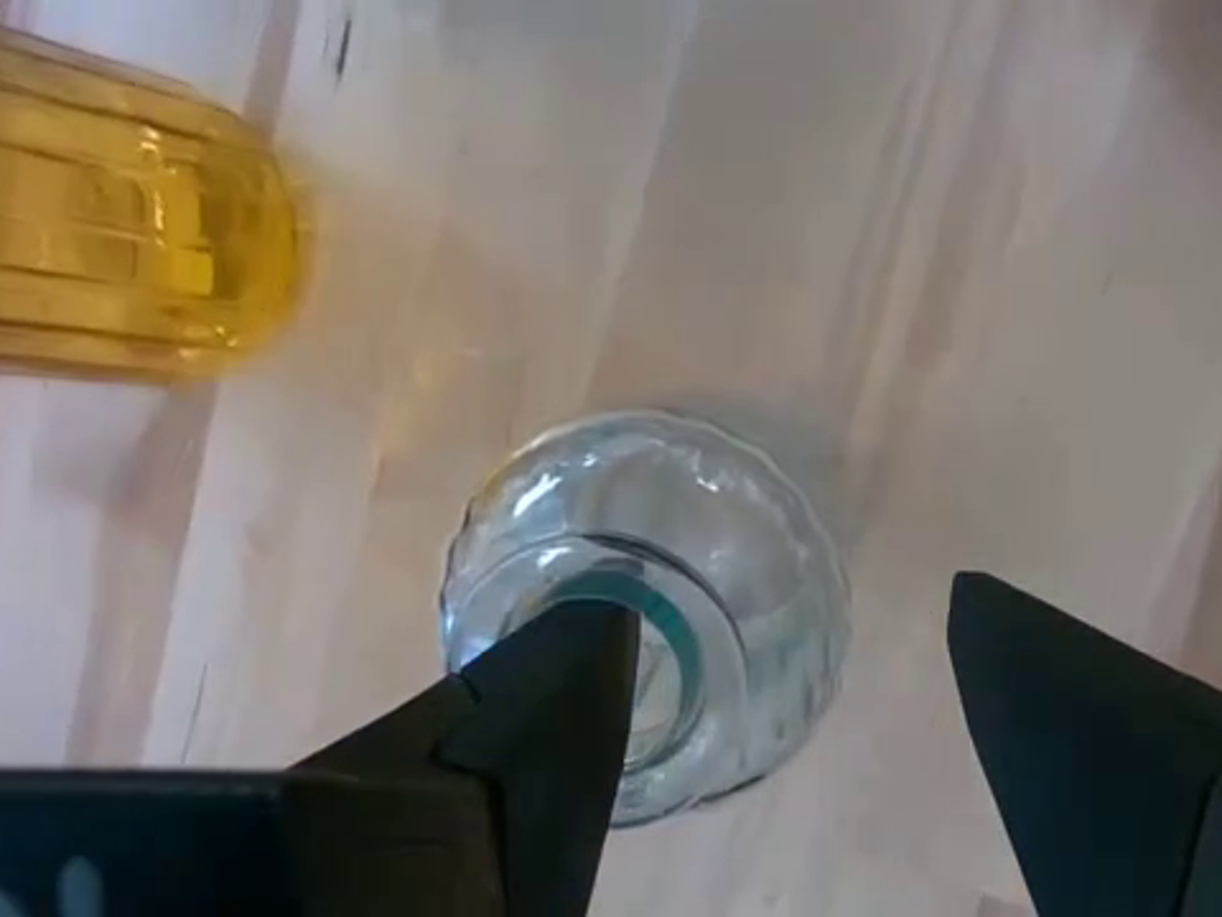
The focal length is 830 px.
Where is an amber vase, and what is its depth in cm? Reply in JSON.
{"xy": [87, 230], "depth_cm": 14.8}
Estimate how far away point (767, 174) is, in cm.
17.2
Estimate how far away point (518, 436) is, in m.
0.19
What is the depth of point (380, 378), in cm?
18.8
